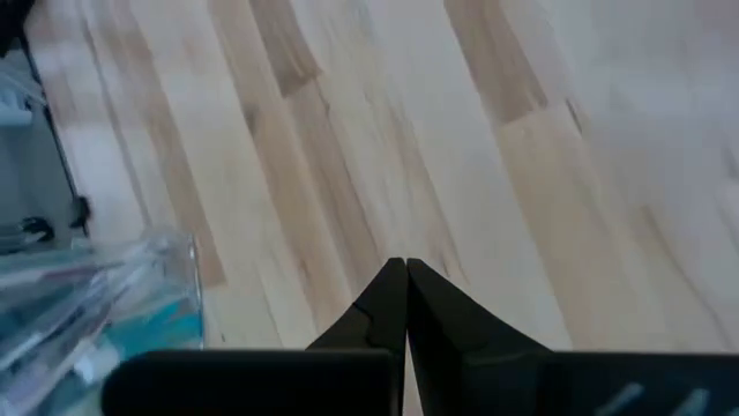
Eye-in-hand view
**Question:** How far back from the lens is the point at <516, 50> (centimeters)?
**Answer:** The camera is 19.5 centimeters from the point at <516, 50>.

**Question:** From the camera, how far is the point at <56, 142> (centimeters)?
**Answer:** 48.7 centimeters from the camera.

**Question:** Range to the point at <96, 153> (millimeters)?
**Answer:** Approximately 437 millimeters.

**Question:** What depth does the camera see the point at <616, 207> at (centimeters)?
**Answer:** 18.2 centimeters from the camera.

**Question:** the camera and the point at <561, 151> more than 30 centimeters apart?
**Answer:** no

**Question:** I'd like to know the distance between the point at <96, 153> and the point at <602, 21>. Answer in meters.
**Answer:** ~0.504 meters

